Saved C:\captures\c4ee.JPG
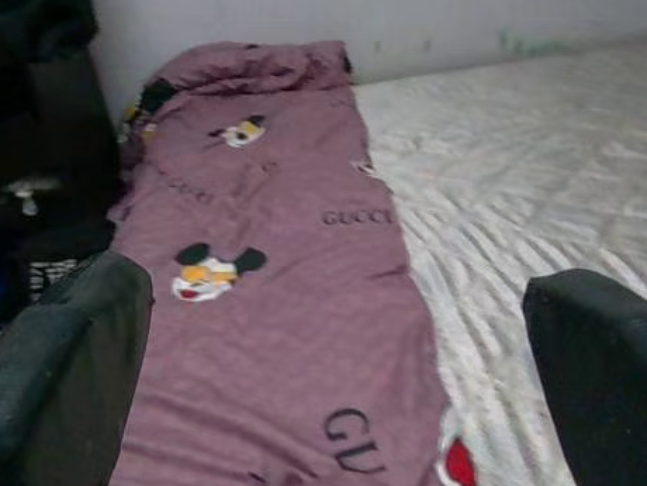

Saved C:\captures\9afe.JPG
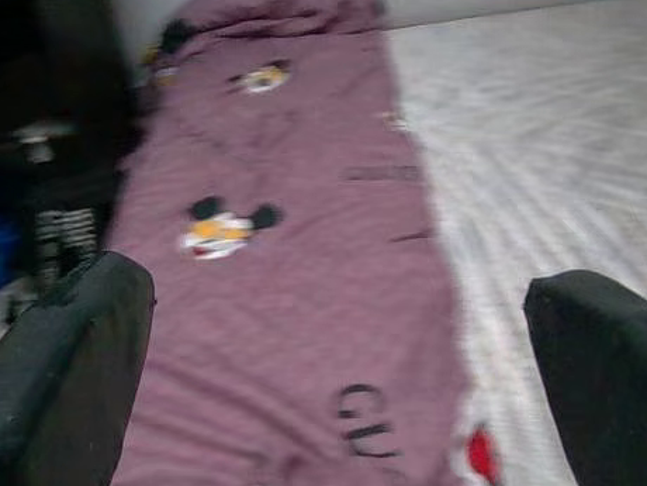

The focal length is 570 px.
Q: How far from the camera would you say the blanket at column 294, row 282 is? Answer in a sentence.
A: The blanket at column 294, row 282 has a depth from the camera of 64.9 cm.
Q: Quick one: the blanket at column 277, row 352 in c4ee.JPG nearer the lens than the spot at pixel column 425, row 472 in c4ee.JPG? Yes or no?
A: no
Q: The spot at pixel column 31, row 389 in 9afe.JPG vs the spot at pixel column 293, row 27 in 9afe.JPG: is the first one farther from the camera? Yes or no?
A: no
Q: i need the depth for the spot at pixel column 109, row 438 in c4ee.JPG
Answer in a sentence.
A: As far as I can tell, the spot at pixel column 109, row 438 in c4ee.JPG is 7.9 cm from the camera.
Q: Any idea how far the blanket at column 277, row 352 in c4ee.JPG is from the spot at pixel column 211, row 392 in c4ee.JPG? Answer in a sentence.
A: Measured in 3D, the distance from the blanket at column 277, row 352 in c4ee.JPG to the spot at pixel column 211, row 392 in c4ee.JPG is 8.8 cm.
